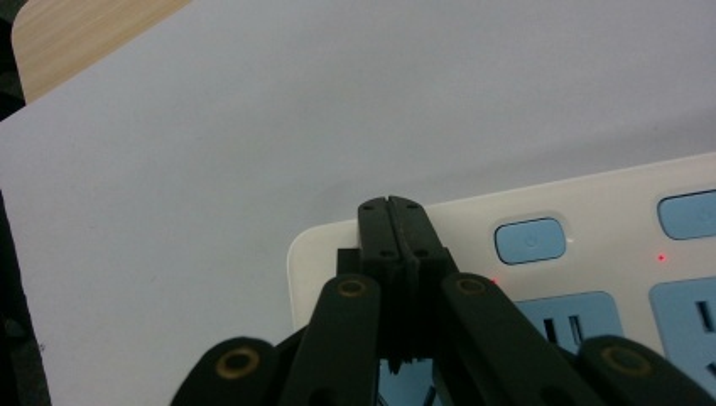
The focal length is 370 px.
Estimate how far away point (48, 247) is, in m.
0.181
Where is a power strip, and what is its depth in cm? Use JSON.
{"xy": [593, 246], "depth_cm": 9.8}
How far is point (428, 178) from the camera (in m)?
0.142
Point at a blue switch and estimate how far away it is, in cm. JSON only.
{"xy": [531, 241], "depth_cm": 10.2}
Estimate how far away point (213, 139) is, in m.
0.168
